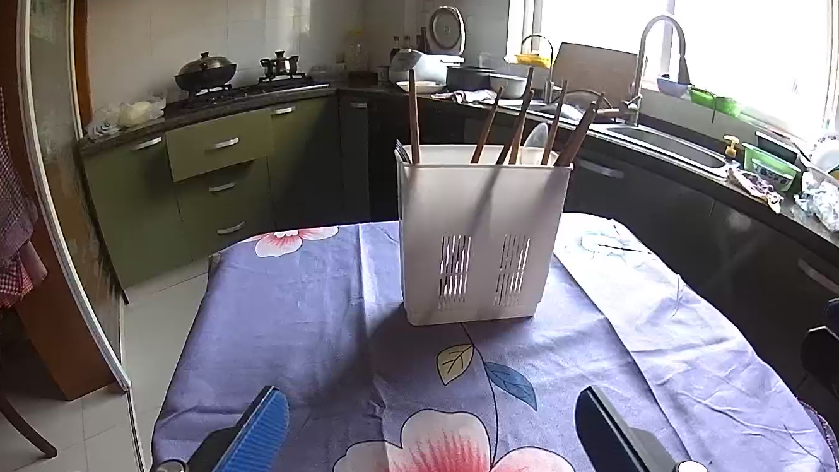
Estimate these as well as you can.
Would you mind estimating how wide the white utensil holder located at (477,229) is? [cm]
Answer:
13.7 centimetres
